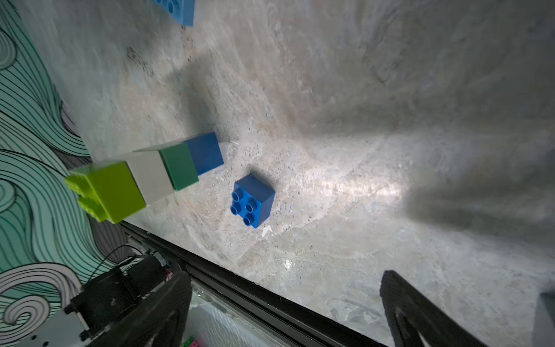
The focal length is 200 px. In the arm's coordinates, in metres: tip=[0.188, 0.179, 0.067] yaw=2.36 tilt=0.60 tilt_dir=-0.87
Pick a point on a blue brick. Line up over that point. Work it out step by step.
Blue brick: at (253, 195)
Going straight down, the gripper lands at: (333, 213)
Offset right in the picture ~ -0.062 m
Offset up in the picture ~ 0.002 m
Picture right, in the arm's axes = (cos(yaw), sin(yaw)) = (cos(2.36), sin(2.36)) = (-0.710, 0.704)
Picture up, in the arm's axes = (-sin(yaw), cos(yaw)) = (-0.704, -0.710)
Move = offset right * picture right + offset up * picture up = -0.062 * (-0.710, 0.704) + 0.002 * (-0.704, -0.710) = (0.043, -0.045) m
New position = tip + move = (0.188, 0.179) + (0.043, -0.045) = (0.231, 0.134) m
Length of the move = sqrt(0.043**2 + (-0.045)**2) = 0.062 m
Already lined up (within 0.02 m)? 0.062 >= 0.02, so no
